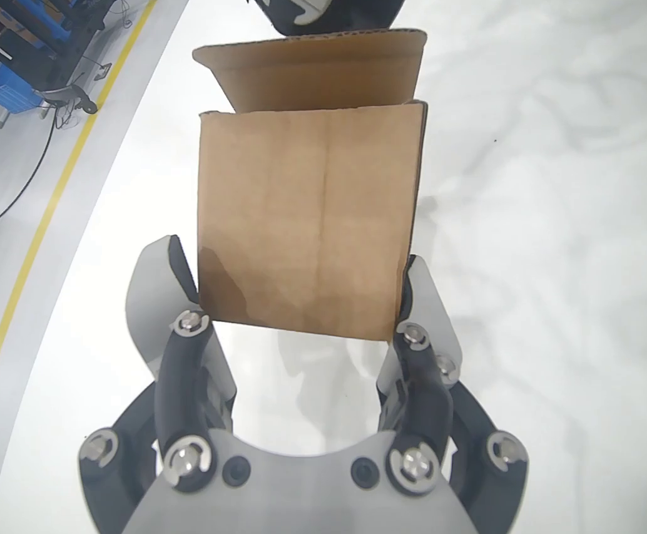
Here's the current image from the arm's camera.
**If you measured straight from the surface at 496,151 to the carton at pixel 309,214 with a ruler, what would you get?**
162 mm

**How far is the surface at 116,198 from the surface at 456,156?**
324 mm

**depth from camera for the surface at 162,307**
94 mm

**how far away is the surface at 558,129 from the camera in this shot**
197 mm

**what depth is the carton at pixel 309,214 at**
113 mm

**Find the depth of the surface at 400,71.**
98 mm

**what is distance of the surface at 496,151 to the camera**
203 mm

